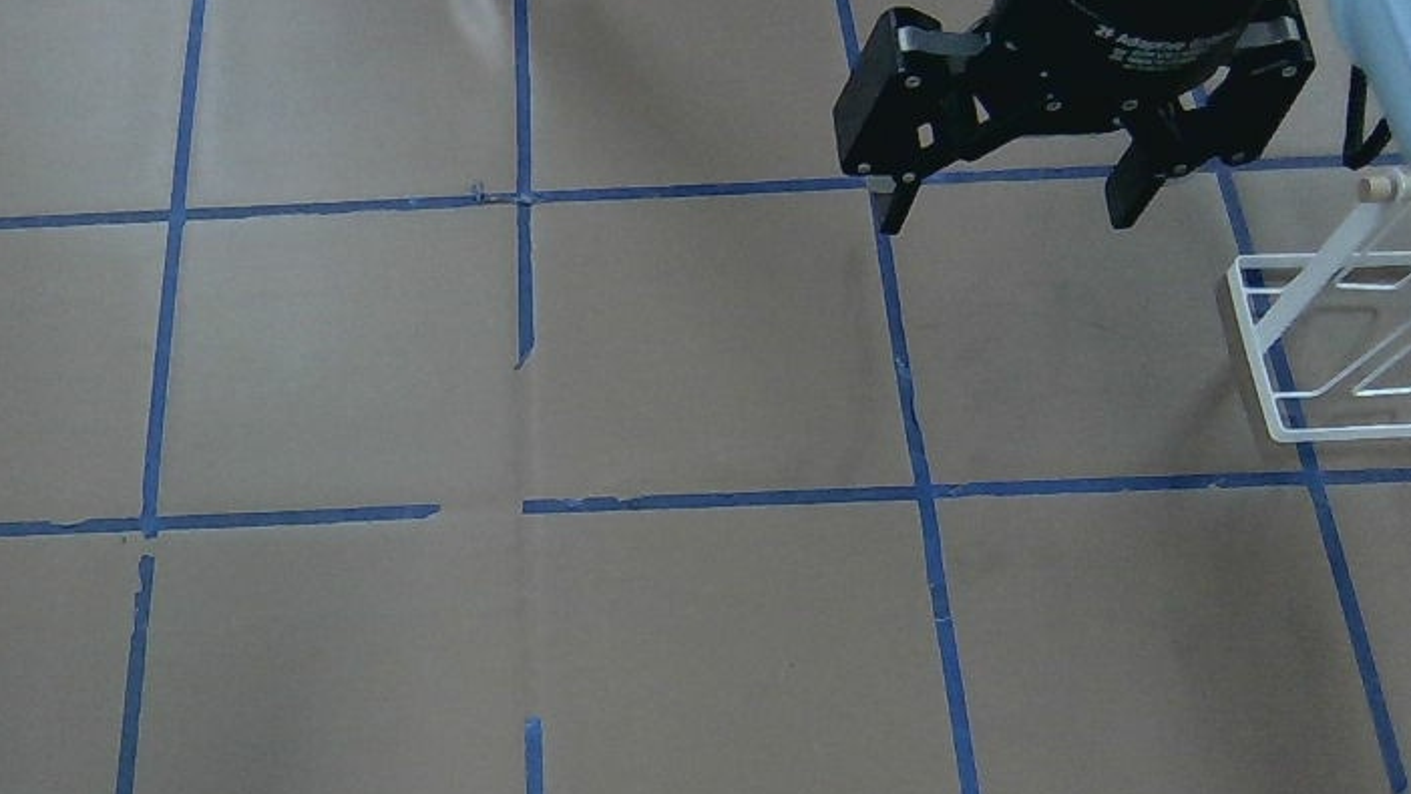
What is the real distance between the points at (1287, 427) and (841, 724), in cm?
34.5
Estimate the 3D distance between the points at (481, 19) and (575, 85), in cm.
9.3
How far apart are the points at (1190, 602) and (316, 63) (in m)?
0.70
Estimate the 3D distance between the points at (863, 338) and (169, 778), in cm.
52.0
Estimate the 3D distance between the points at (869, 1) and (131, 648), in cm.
70.6
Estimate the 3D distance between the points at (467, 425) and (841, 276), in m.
0.27
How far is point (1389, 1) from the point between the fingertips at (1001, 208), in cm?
29.6
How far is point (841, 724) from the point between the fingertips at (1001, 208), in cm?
35.1
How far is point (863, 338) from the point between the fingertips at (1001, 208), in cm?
36.1
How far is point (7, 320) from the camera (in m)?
0.96
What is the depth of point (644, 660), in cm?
83.7
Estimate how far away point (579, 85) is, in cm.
102.4
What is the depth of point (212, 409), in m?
0.93
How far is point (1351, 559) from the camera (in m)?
0.84
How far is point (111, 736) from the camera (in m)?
0.84
